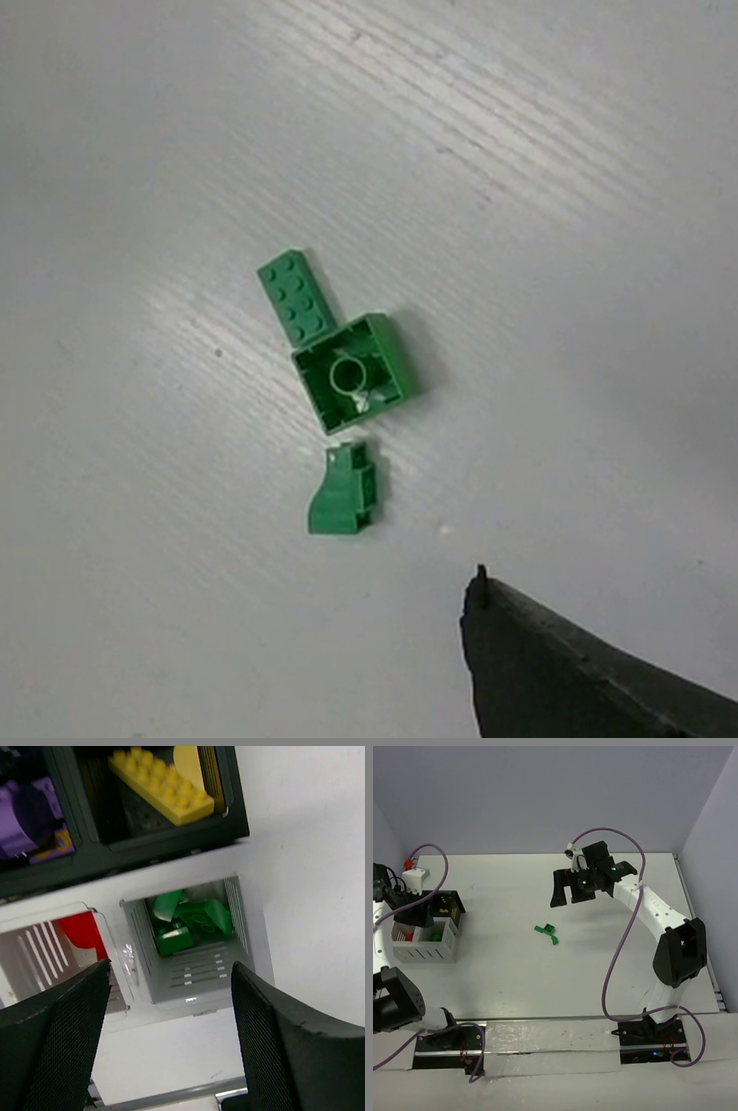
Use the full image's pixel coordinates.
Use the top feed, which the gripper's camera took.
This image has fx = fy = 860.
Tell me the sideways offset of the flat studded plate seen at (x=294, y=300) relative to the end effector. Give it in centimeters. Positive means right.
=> 2.2
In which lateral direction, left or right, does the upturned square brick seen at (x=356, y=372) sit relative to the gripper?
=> right
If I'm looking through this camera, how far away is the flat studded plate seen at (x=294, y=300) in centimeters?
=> 31.1
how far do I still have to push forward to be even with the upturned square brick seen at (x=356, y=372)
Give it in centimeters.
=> 14.2
